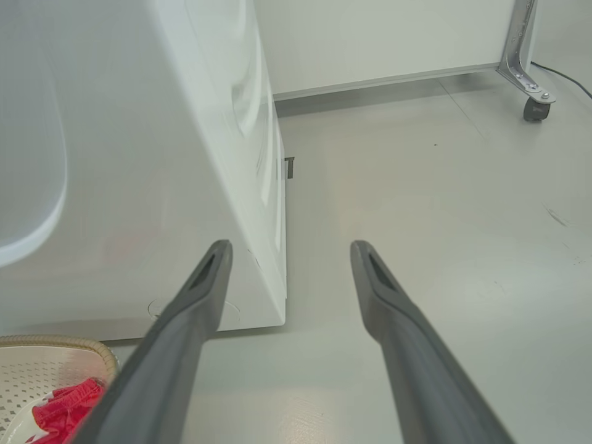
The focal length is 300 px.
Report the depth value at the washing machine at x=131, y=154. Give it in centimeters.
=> 21.1
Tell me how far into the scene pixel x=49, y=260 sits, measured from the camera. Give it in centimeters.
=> 28.1
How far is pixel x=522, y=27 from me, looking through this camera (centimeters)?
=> 73.1
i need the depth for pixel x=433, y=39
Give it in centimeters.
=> 75.0
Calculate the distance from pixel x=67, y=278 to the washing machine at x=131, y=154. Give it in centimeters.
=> 19.2
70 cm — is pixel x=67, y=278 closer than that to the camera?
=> yes
